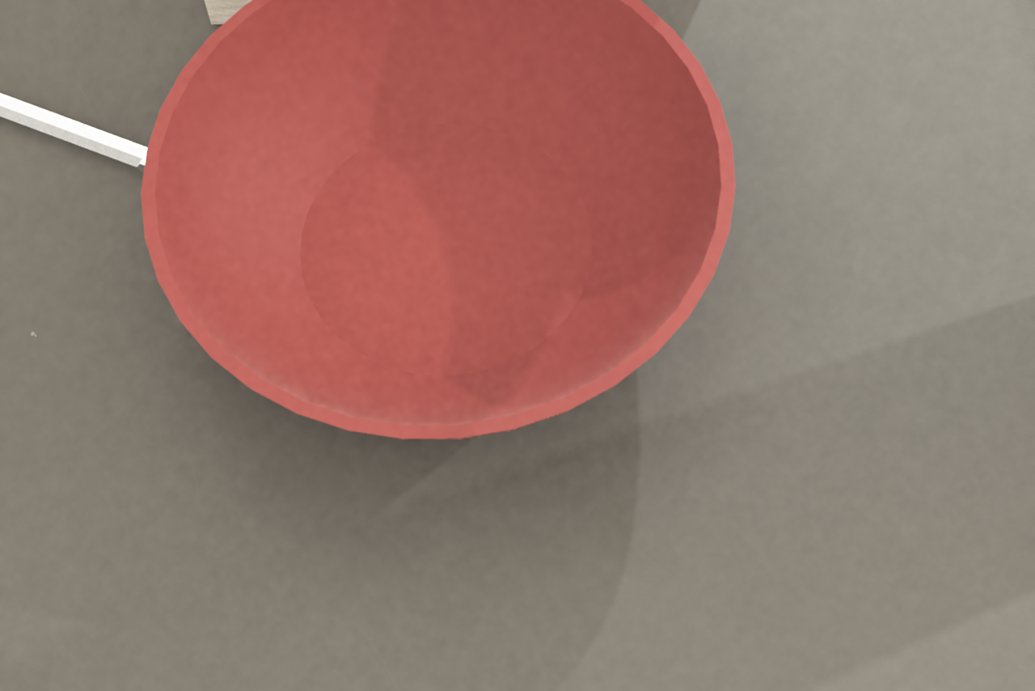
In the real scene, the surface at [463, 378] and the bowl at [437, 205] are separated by 0.05 m, point to point.
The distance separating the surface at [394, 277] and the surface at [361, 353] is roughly 0.02 m.
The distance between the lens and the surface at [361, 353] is 0.38 m.
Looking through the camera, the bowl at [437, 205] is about 0.40 m away.
